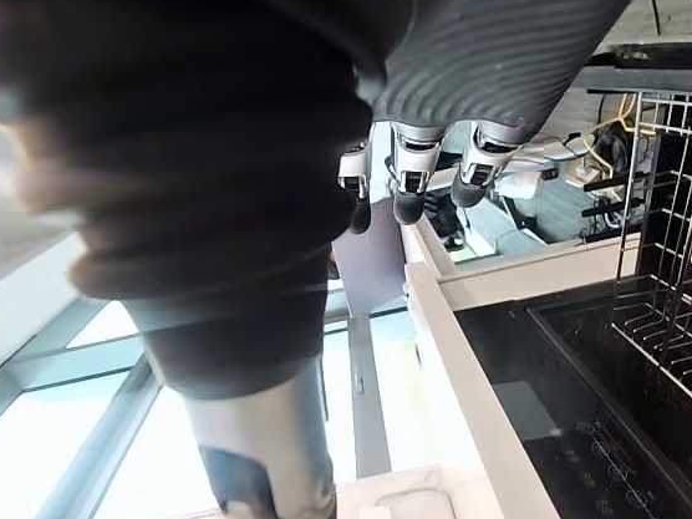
What's the depth to pixel (659, 132) in inches? Tell me briefly.
=> Pixel (659, 132) has a depth from the camera of 17.1 inches.
Could you estimate how far pixel (247, 428) is from the camera in inches? Tell me briefly.
=> The distance from the camera to pixel (247, 428) is 2.3 inches.
How far are pixel (673, 370) and pixel (659, 132) from each other in inches? Tell me briefly.
=> The distance of pixel (673, 370) from pixel (659, 132) is about 10.3 inches.
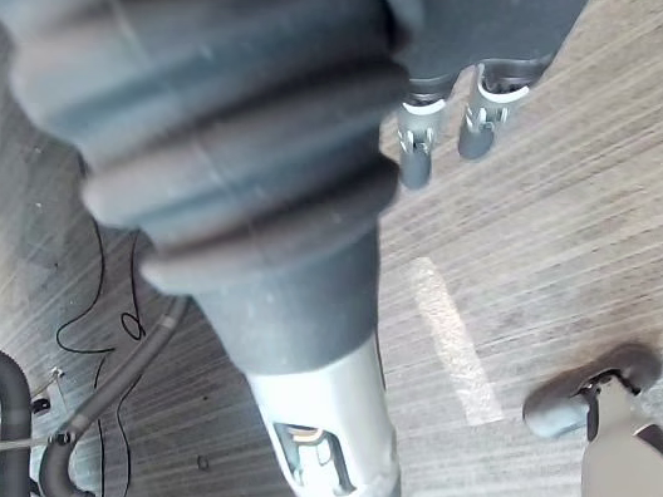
What's the depth to pixel (155, 59) in inches? Tell me briefly.
=> Pixel (155, 59) has a depth from the camera of 1.3 inches.
Could you estimate how far pixel (418, 431) is from the camera in inches? Tell me briefly.
=> The distance from the camera to pixel (418, 431) is 24.2 inches.
How far are pixel (485, 158) and pixel (418, 431) from each other in inches? Tell me briefly.
=> The distance of pixel (485, 158) from pixel (418, 431) is about 17.3 inches.
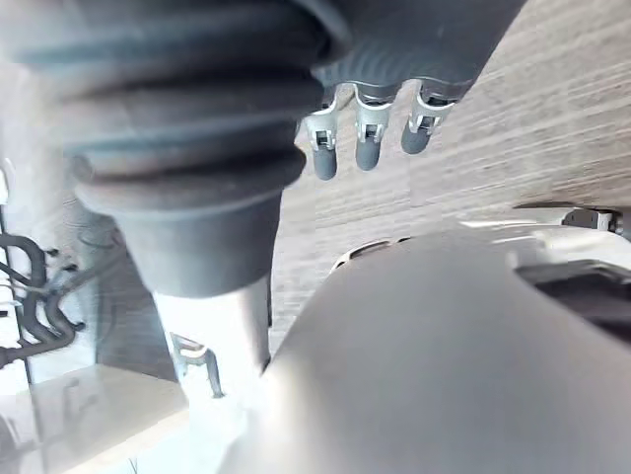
What's the depth to pixel (191, 375) in inches? Tell me briefly.
=> Pixel (191, 375) has a depth from the camera of 2.6 inches.
Could you estimate how far pixel (321, 303) is from the camera in inches? Tell me briefly.
=> The distance from the camera to pixel (321, 303) is 4.7 inches.
How far are pixel (191, 375) and pixel (321, 303) from each other in inches? Tell me briefly.
=> The distance of pixel (191, 375) from pixel (321, 303) is about 2.4 inches.
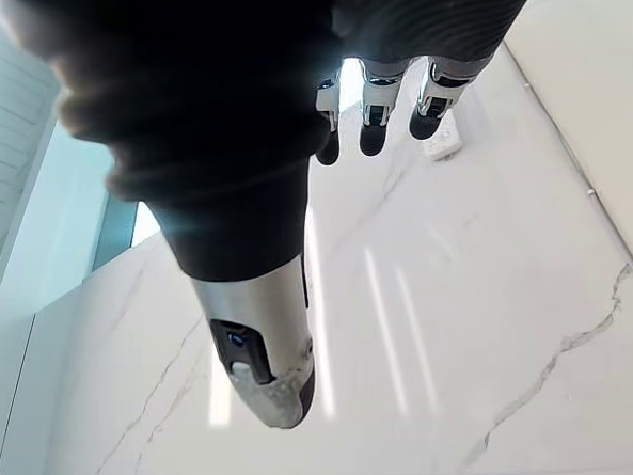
What's the depth to pixel (490, 97) in inches? Tell me briefly.
=> Pixel (490, 97) has a depth from the camera of 26.0 inches.
Could you estimate how far pixel (538, 153) is from the camera in inches? Tell me briefly.
=> The distance from the camera to pixel (538, 153) is 22.6 inches.
How far are pixel (454, 285) and pixel (522, 255) from each other in inches? Tell me briefly.
=> The distance of pixel (454, 285) from pixel (522, 255) is about 4.4 inches.
